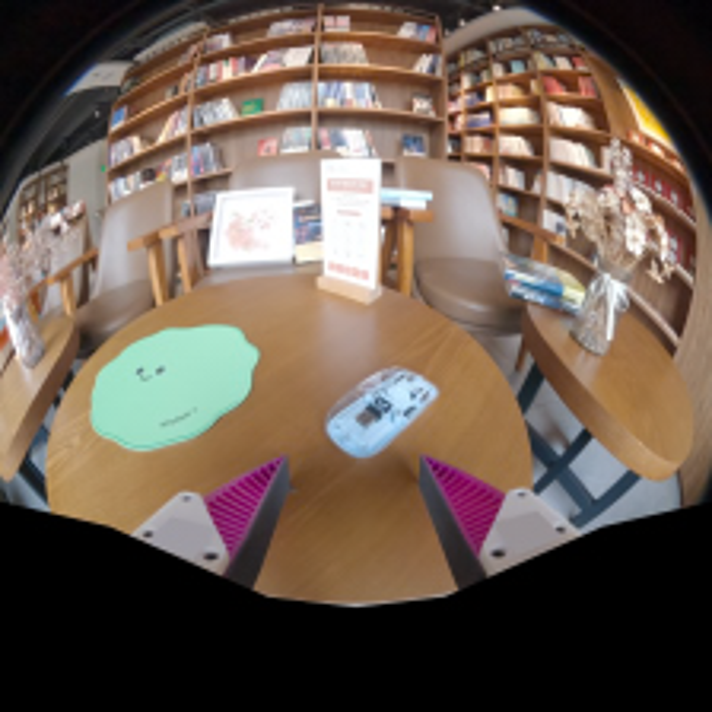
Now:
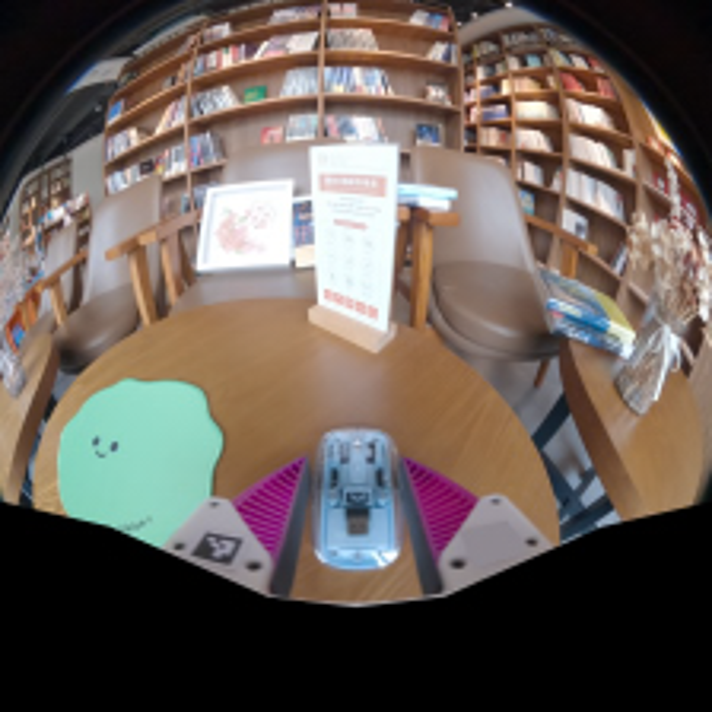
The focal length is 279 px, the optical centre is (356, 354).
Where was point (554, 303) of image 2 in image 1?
[511, 274]
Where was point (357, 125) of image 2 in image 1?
[348, 138]
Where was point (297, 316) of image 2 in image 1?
[306, 284]
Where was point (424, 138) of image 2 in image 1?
[409, 148]
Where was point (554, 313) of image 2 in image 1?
[511, 281]
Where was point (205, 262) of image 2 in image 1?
[216, 257]
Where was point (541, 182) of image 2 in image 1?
[523, 186]
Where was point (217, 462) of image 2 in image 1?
[255, 366]
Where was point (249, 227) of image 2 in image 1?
[255, 228]
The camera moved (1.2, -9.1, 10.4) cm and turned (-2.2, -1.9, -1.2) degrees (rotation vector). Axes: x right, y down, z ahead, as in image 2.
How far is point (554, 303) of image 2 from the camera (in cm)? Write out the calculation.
In image 1: (511, 274)
Lens distortion: too large to triangulate
Depth by eye ≈ 35.6 cm
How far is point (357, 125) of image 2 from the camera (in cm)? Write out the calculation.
In image 1: (348, 138)
Lens distortion: too large to triangulate
Depth by eye ≈ 124.5 cm
